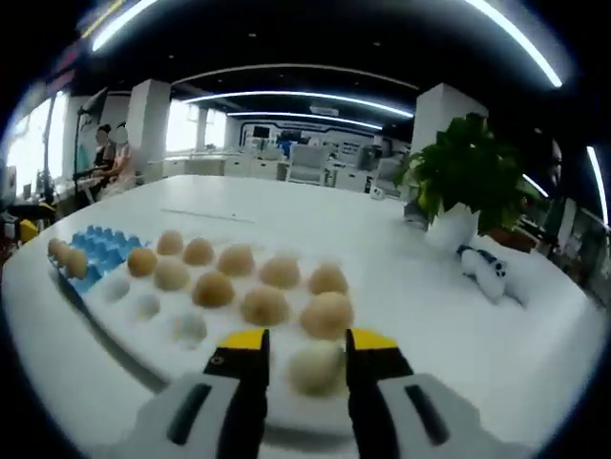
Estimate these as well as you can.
Query: What depth would a depth sensor at the camera report for point <406, 112>?
(a) 2558 millimeters
(b) 4021 millimeters
(c) 1627 millimeters
(d) 6321 millimeters
Result: (b)
Query: How much further from the lens than point <372, 357> is the potted plant seen at <468, 182>?
(a) 225 millimeters
(b) 139 millimeters
Result: (a)
Query: Which object has the greater depth, point <236, 93> or point <464, 272>?
(a) point <236, 93>
(b) point <464, 272>
Result: (a)
